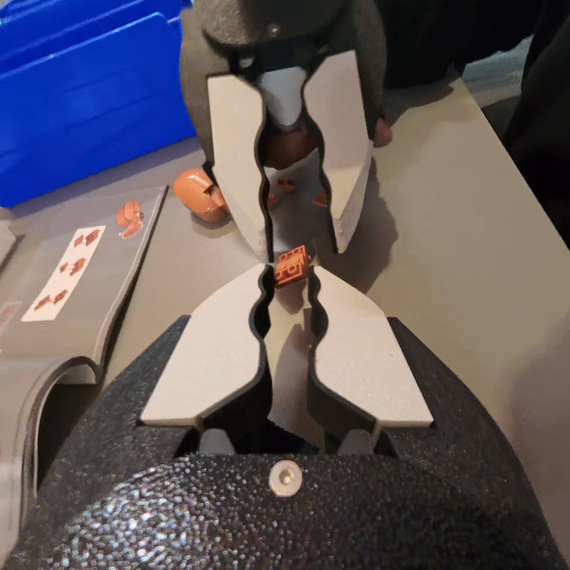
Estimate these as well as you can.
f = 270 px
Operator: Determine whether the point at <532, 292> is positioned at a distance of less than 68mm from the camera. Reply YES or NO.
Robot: NO
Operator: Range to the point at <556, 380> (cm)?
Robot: Its depth is about 13.3cm.
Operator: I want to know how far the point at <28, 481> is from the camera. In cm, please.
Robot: That's 14.4cm.
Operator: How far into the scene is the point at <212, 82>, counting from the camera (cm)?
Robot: I'd estimate 13.7cm.
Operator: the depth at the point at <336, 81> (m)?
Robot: 0.132m from the camera.
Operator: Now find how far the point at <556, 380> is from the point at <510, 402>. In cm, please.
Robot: Looks like 2.6cm.
